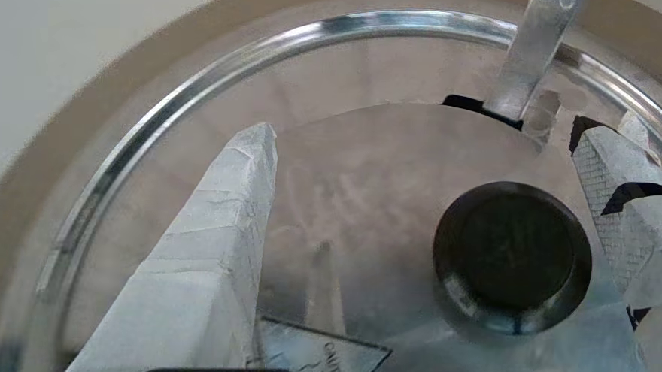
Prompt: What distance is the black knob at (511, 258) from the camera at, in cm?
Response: 14.4cm

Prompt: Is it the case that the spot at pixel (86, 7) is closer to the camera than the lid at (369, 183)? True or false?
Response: false

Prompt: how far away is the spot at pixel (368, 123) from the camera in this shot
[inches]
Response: 7.4in

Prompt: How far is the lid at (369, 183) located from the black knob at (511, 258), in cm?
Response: 5.8cm

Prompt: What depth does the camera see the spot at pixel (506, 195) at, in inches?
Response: 5.9in

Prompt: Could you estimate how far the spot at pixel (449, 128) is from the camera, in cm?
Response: 18.2cm

